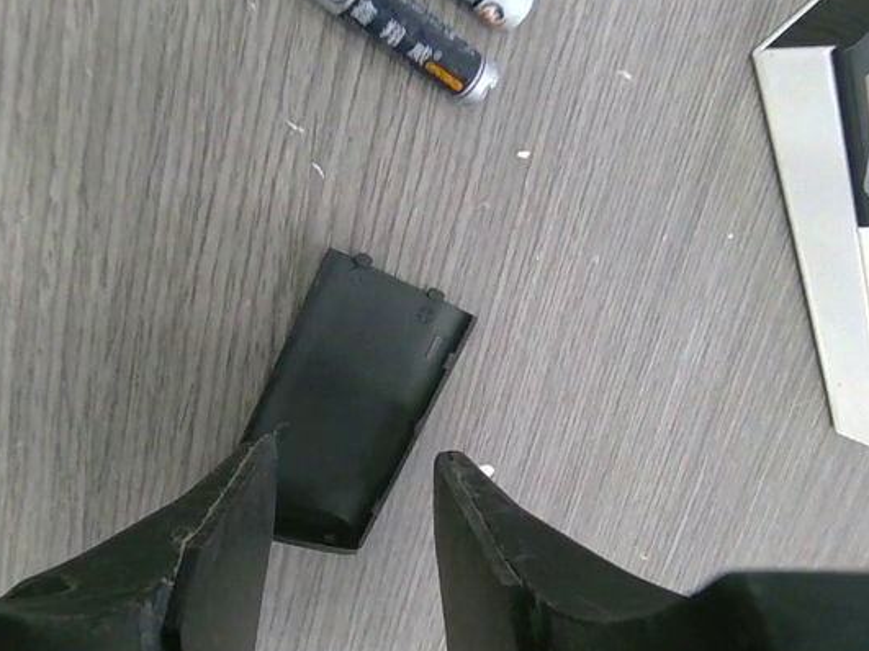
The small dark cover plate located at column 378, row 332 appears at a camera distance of 15.6 centimetres.
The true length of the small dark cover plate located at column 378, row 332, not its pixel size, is 6.4 centimetres.
